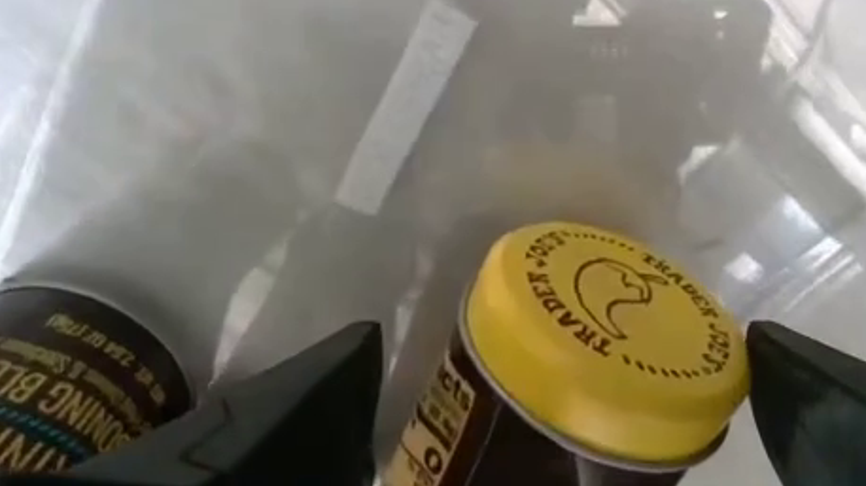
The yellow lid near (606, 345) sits 2.1 centimeters from the gripper's fingertips.
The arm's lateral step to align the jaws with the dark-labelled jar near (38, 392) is 10.1 centimeters to the left.
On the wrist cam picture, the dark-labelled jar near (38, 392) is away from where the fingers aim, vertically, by 1.0 centimeters down.
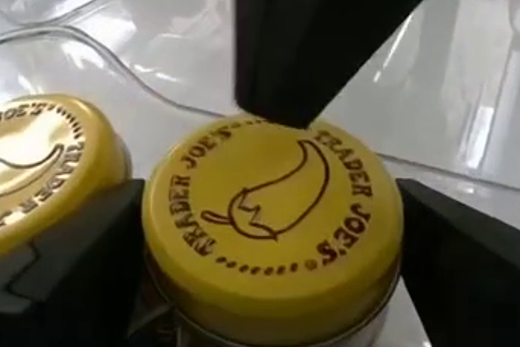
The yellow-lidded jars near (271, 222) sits 2.2 centimeters from the gripper's fingertips.
